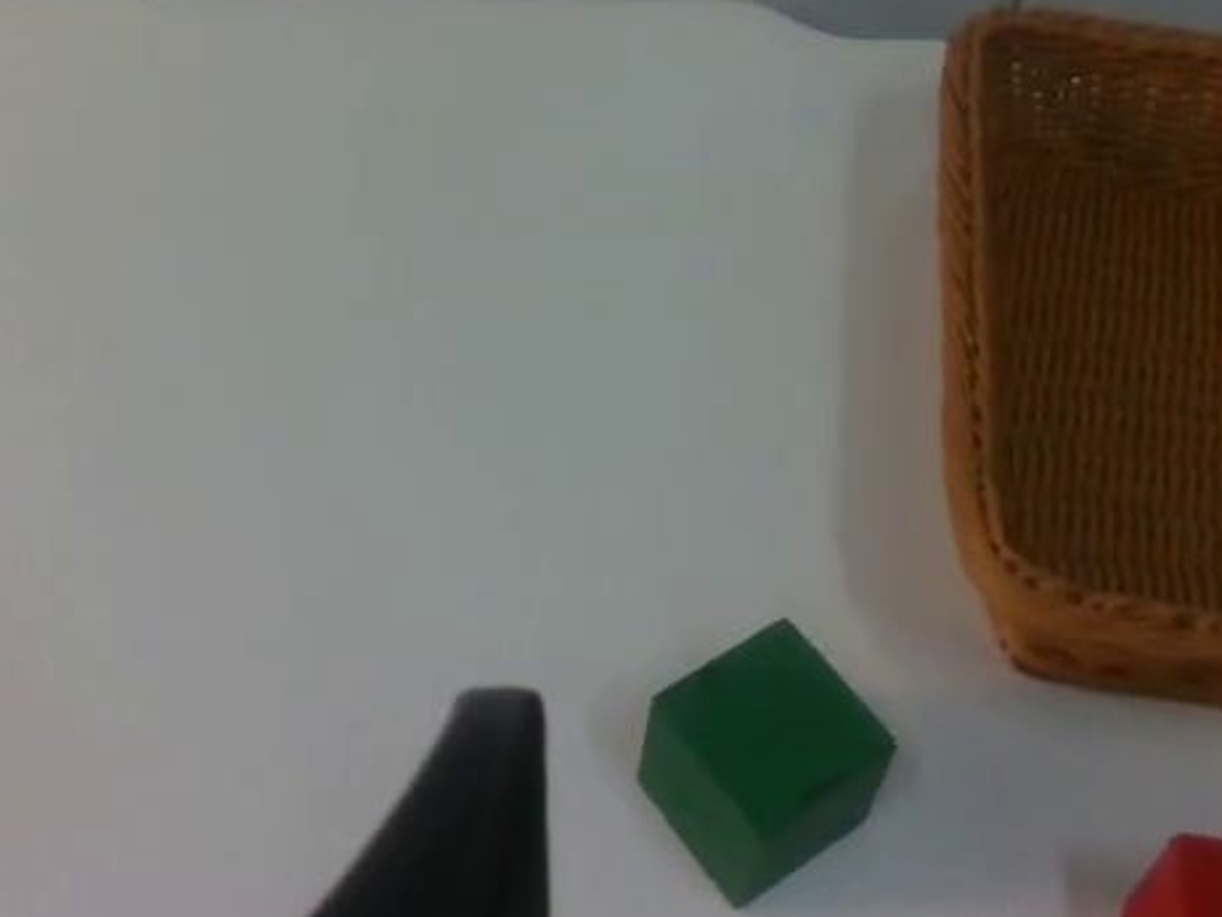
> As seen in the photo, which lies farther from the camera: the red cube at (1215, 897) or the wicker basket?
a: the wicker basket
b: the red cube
a
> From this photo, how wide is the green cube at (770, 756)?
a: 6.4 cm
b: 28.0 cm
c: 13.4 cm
a
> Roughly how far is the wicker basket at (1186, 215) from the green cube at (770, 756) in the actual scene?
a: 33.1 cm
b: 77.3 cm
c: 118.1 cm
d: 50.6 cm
a
